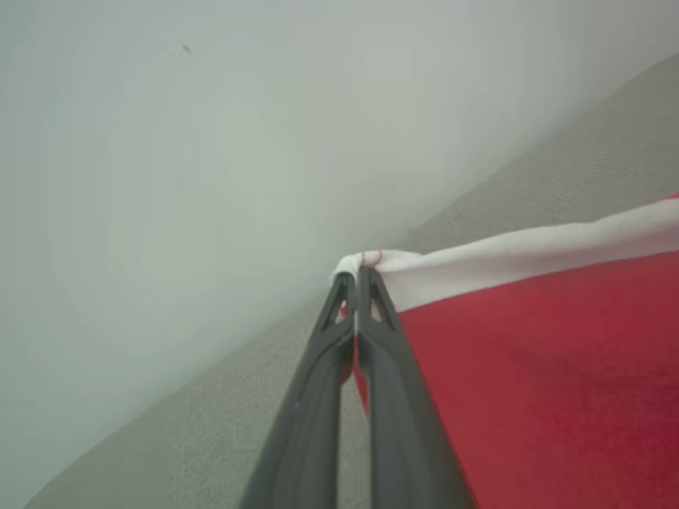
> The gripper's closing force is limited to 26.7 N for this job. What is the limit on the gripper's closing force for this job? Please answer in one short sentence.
The closing force is limited to 26.7 N.
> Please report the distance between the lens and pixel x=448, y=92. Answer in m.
0.499
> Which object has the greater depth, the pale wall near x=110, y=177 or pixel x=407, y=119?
pixel x=407, y=119
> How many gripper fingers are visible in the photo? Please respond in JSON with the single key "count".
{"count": 2}
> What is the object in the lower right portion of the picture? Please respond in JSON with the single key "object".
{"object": "red fabric with a white border"}
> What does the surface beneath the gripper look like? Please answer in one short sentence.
It is a grey, finely textured surface resembling carpet.
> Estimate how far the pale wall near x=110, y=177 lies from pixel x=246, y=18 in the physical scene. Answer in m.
0.230
